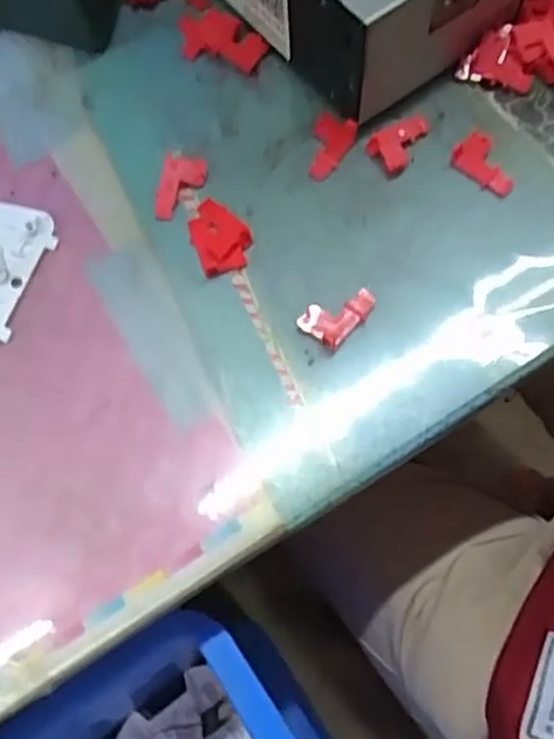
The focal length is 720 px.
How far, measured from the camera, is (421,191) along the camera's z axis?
1.272 ft

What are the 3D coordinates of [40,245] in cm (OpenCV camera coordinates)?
(-12.8, -6.8, 38.3)

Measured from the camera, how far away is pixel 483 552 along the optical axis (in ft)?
1.621

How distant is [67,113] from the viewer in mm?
416

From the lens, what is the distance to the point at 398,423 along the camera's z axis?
34.5 centimetres

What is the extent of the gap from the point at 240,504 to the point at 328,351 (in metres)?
0.085

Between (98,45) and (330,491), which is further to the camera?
(98,45)

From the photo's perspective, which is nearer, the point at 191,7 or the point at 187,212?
the point at 187,212

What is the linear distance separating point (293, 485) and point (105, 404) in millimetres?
101

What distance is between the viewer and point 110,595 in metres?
0.326

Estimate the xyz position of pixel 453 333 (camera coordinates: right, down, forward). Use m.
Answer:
(0.087, -0.019, 0.357)

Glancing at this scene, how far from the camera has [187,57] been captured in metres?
0.425

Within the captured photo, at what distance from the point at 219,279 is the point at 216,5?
0.193 m

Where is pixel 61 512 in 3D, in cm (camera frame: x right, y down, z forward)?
(-10.1, 6.5, 34.2)

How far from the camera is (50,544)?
0.335m

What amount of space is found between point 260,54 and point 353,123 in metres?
0.082

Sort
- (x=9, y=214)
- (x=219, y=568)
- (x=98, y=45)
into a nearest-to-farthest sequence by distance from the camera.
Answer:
(x=219, y=568) → (x=9, y=214) → (x=98, y=45)

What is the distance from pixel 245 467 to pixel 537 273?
0.573 feet

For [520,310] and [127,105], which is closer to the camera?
[520,310]

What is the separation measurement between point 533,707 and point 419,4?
0.364 meters

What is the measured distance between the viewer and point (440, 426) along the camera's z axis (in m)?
0.346

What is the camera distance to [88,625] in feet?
1.057

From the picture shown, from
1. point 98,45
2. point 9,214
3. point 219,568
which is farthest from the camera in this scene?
point 98,45
